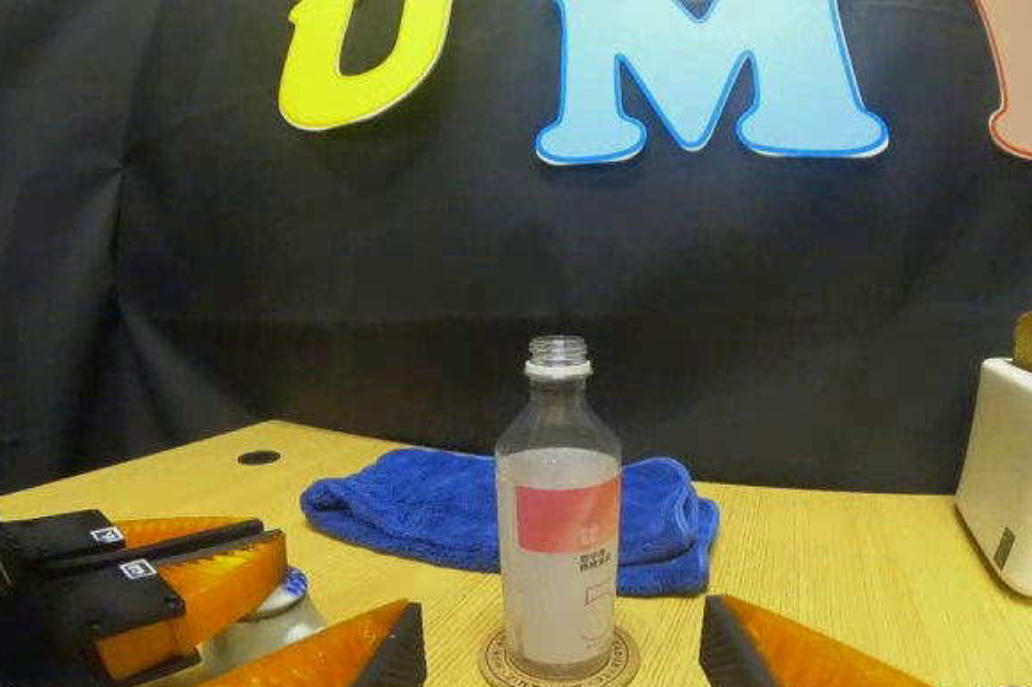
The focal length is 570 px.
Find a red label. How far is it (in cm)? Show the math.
Position in the image: (567, 517)
Edges: (518, 521), (619, 512)
Apparent size = √((619 − 518)² + (521 − 512)²) = 101 px
Actual size ≈ 4.4 cm
Depth = focal length × actual size ÷ apparent size = 570 × 4.4 ÷ 101 = 24.8 cm
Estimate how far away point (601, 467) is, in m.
0.236
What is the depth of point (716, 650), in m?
0.123
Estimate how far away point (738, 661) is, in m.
0.107
